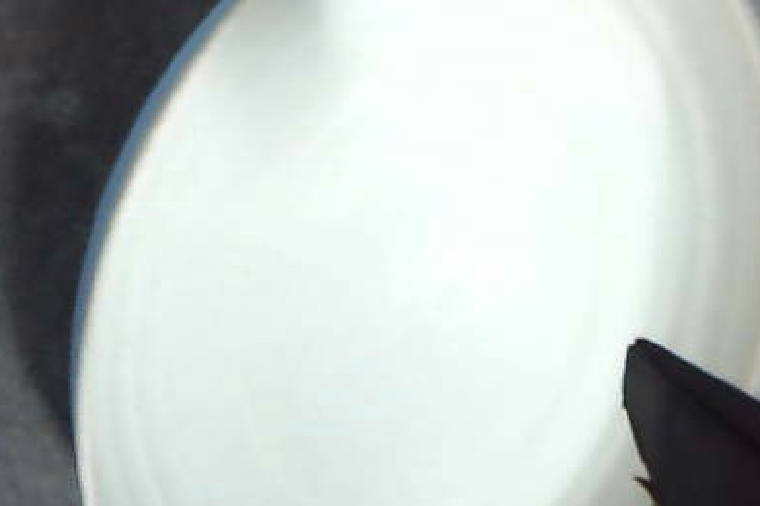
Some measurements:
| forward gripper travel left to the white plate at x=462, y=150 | 10.2 centimeters. |
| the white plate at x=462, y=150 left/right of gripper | Right. |
